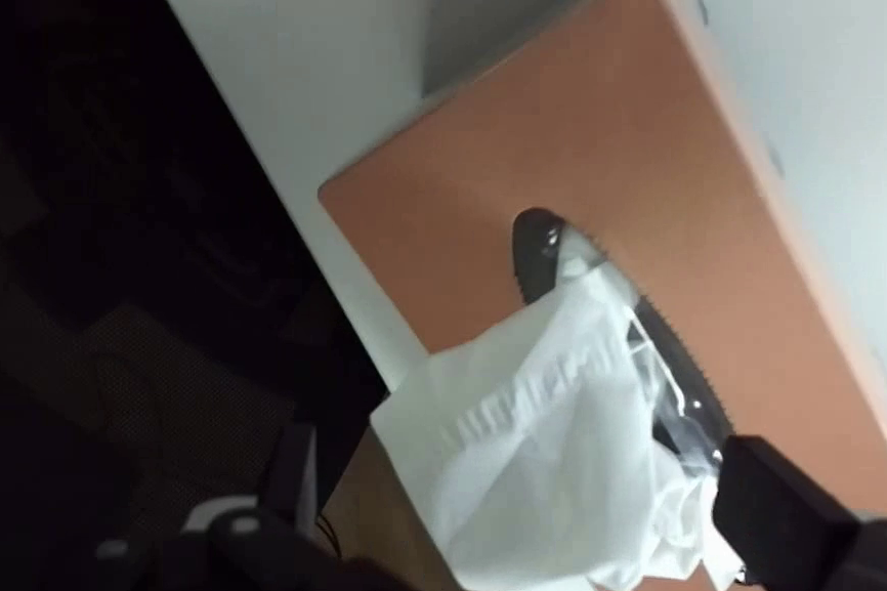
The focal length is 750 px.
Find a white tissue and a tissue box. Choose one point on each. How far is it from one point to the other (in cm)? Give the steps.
White tissue: pixel (551, 493), depth: about 18.0 cm
Tissue box: pixel (596, 131), depth: about 20.4 cm
Gap across the image: about 9.6 cm
Depth gap = 20.4 - 18.0 = 2.4 cm
Straight-line distance = sqrt(gap across the image^2 + depth gap^2) = sqrt(9.6^2 + 2.4^2) = 9.9 cm
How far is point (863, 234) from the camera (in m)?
0.307
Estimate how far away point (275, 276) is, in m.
0.552
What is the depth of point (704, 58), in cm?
19.5
